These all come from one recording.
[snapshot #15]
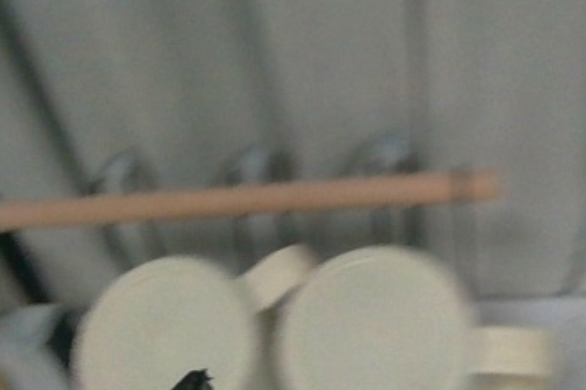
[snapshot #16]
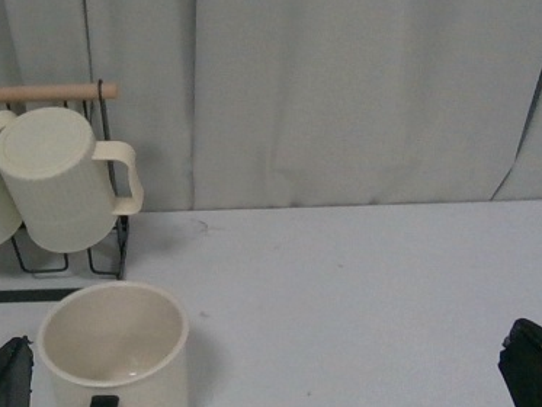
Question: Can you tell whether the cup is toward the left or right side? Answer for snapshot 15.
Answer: Right

